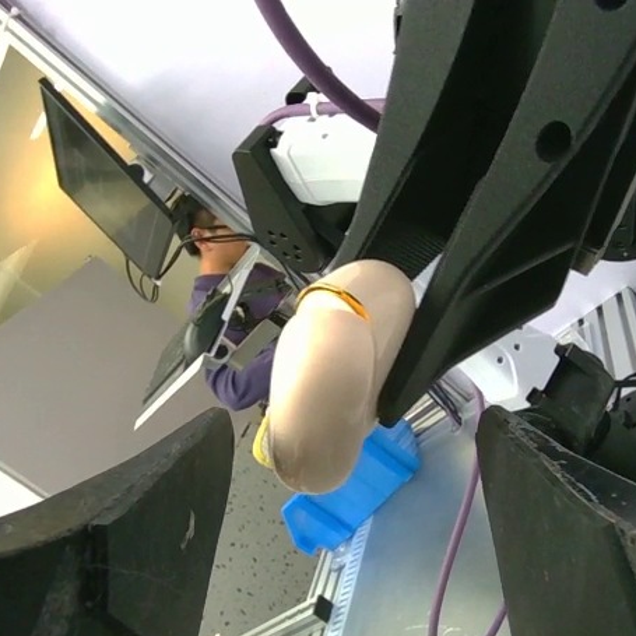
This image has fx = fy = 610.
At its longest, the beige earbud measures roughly 56mm.
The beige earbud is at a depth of 127mm.
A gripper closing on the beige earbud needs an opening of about 24mm.
